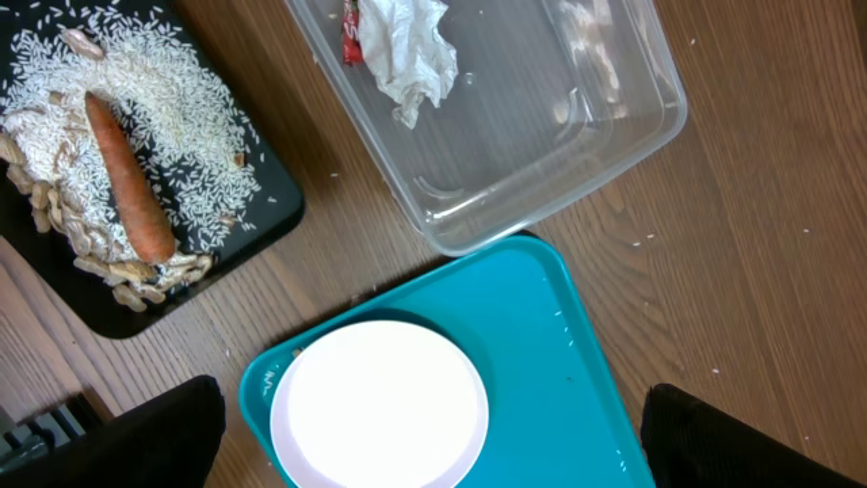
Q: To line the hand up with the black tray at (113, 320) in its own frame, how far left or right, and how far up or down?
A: 24.9 centimeters left, then 12.8 centimeters down
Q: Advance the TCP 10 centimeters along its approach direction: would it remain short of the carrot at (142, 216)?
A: yes
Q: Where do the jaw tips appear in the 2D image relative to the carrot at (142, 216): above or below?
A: below
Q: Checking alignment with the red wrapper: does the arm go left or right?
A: left
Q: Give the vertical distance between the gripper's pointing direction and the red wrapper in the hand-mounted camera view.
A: 5.4 centimeters up
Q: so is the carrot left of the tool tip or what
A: yes
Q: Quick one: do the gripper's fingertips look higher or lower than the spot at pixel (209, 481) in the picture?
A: higher
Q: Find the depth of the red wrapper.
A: 32.1 centimeters
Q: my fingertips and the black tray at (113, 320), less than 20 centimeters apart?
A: no
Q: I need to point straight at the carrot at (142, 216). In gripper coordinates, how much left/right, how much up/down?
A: 20.9 centimeters left, then 4.6 centimeters down
